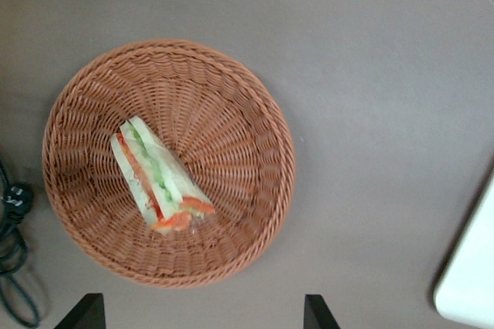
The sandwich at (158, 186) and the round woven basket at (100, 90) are 0.14 meters apart.
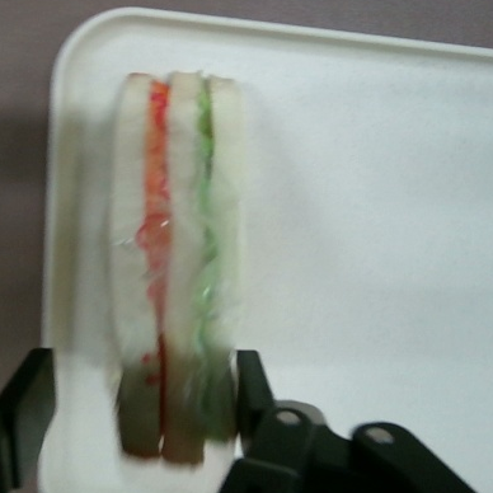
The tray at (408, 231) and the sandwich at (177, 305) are 0.15 meters apart.
